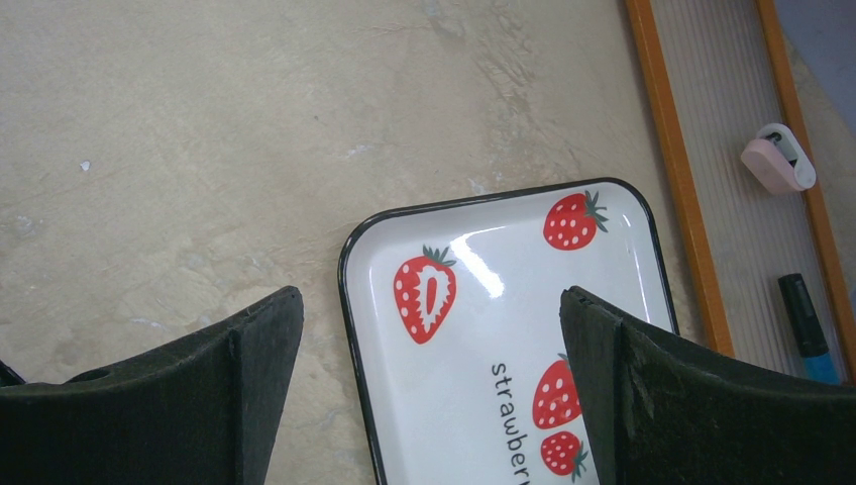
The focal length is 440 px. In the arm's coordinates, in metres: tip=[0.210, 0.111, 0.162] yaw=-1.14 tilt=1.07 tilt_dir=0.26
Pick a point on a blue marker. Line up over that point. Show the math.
Blue marker: at (813, 346)
Where the gripper would land: (365, 304)
Gap right in the picture ≈ 0.397 m
Gap up in the picture ≈ -0.037 m
Picture right, in the arm's axes = (cos(yaw), sin(yaw)) = (cos(-1.14), sin(-1.14)) = (0.418, -0.909)
Picture up, in the arm's axes = (-sin(yaw), cos(yaw)) = (0.909, 0.418)
Move = gap right × picture right + gap up × picture up = 0.397 × (0.418, -0.909) + (-0.037) × (0.909, 0.418) = (0.132, -0.376) m
Goal = tip + move = (0.210, 0.111) + (0.132, -0.376) = (0.342, -0.265) m
Distance to move = √(0.132² + (-0.376)²) = 0.398 m
Lined up before moving (within 0.02 m)? 0.398 ≥ 0.02, so no
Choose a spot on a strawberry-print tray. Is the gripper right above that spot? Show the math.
Strawberry-print tray: at (458, 268)
Where the gripper would land: (365, 304)
Gap right in the picture ≈ 0.068 m
Gap up in the picture ≈ 0.026 m
Picture right, in the arm's axes = (cos(yaw), sin(yaw)) = (cos(-1.14), sin(-1.14)) = (0.418, -0.909)
Picture up, in the arm's axes = (-sin(yaw), cos(yaw)) = (0.909, 0.418)
Move = gap right × picture right + gap up × picture up = 0.068 × (0.418, -0.909) + 0.026 × (0.909, 0.418) = (0.052, -0.051) m
Goal = tip + move = (0.210, 0.111) + (0.052, -0.051) = (0.262, 0.060) m
Distance to move = √(0.052² + (-0.051)²) = 0.073 m
Lined up (within 0.02 m)? 0.073 ≥ 0.02, so no
